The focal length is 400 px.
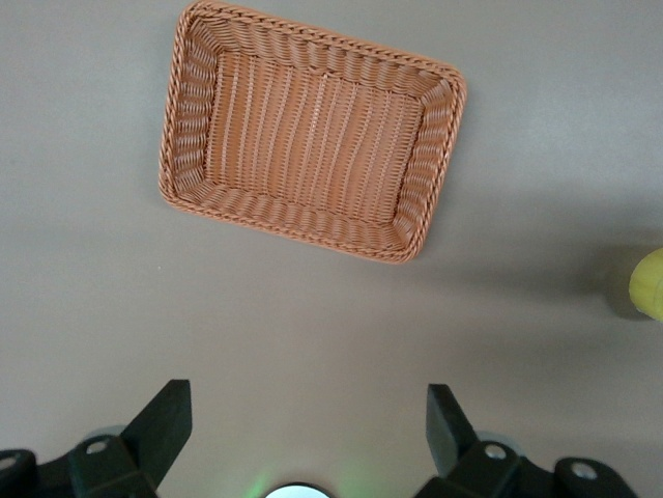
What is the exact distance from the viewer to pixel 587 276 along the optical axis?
57.6 centimetres

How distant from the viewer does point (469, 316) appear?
23.52 inches

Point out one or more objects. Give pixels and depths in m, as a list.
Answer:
- tape [647,285]: 0.537 m

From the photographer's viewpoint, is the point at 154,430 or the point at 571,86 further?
the point at 571,86

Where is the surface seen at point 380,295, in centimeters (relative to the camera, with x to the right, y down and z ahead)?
(6.8, 6.1, 59.3)

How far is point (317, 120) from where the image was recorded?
20.94 inches

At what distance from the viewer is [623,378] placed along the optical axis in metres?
0.615

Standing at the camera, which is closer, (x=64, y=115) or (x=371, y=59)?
(x=371, y=59)

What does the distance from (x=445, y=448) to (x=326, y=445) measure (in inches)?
23.62

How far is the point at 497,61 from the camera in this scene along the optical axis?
1.661ft

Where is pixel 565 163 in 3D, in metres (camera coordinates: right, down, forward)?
(0.310, -0.121, 0.536)

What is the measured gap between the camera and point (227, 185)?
1.835 feet

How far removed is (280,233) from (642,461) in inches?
27.18

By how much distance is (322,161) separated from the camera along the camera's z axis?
546 millimetres

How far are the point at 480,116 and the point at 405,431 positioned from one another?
0.491 meters

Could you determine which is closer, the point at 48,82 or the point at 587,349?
the point at 48,82

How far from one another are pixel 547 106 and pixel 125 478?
58.9 centimetres

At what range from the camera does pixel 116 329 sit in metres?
0.622
